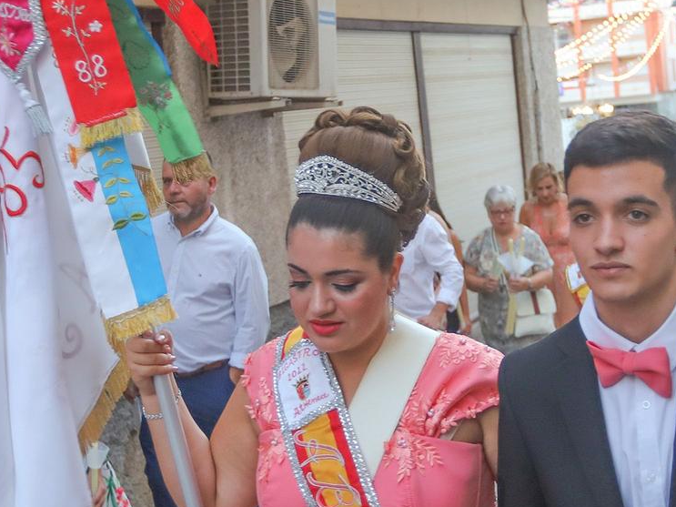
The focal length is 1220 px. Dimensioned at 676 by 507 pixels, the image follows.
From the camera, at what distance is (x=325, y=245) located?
246cm

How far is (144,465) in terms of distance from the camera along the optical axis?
21.0 ft

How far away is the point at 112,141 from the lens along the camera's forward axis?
2704 millimetres

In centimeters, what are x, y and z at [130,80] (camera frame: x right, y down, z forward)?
(-44, -37, 269)

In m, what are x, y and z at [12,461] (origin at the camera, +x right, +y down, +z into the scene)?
(-0.73, 0.47, 2.87)

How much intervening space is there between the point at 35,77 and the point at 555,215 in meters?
6.11

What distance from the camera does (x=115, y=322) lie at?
2.63 m

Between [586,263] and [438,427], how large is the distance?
0.51 meters

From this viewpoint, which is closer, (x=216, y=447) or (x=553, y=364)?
(x=553, y=364)

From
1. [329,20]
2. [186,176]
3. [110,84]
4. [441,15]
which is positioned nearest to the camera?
[110,84]

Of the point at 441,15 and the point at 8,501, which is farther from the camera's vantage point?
the point at 441,15

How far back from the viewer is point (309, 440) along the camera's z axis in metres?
2.47

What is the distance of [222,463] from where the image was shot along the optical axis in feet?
9.08

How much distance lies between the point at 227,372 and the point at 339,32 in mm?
3806

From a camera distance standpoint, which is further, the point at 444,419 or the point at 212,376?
the point at 212,376

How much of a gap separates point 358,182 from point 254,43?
14.9 feet

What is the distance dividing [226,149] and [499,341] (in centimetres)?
235

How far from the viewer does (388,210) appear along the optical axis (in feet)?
8.39

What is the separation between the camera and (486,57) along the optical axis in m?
11.7

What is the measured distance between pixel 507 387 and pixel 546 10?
11372 mm

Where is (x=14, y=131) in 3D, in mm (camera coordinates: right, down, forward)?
(-701, -268, 2754)

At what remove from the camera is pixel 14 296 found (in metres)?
2.78

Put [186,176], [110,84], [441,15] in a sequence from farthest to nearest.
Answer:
[441,15], [186,176], [110,84]
